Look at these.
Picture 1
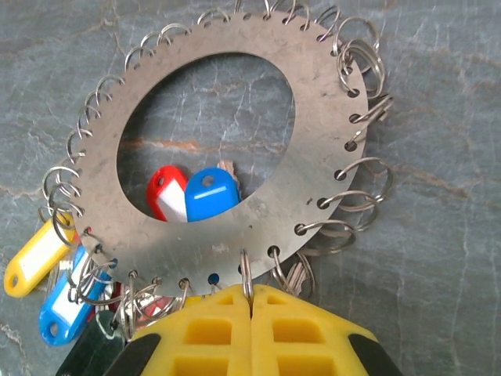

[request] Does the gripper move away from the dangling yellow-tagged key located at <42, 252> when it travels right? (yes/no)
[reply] Yes
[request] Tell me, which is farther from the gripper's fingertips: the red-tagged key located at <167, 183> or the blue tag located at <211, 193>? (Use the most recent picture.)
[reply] The red-tagged key
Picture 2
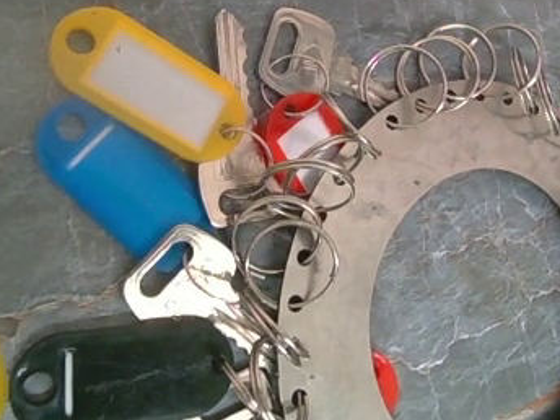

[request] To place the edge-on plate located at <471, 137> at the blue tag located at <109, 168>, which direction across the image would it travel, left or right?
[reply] Left
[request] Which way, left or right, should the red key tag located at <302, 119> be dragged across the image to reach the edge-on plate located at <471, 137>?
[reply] Right
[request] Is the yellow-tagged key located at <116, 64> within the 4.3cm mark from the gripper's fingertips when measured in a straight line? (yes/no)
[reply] No
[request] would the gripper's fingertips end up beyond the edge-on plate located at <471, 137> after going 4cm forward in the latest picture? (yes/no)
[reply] No
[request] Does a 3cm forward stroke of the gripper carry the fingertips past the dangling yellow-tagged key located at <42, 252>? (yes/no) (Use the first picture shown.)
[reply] No
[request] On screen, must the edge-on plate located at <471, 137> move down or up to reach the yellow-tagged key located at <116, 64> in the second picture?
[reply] Up
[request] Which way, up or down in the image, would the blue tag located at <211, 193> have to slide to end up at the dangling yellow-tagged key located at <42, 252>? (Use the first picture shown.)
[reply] Down
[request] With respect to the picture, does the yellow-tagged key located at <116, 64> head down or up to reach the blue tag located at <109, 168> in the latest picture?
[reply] Down
